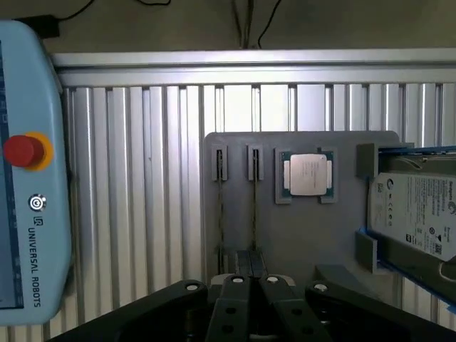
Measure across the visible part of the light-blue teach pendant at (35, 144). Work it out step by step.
Physical size: about 28.4 cm
Edges: (35, 34), (35, 324)
Size in the image = 324 - 34 = 290 px
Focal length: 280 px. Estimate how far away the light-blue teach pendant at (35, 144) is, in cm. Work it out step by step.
Distance = focal length * physical size / size in the image = 280 * 28.4 / 290 = 27.4 cm
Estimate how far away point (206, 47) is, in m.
1.131
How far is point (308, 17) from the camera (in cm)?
109.3
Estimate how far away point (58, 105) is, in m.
0.267
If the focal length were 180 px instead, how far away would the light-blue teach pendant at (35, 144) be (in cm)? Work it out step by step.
Distance = focal length * physical size / size in the image = 180 * 28.4 / 290 = 17.6 cm
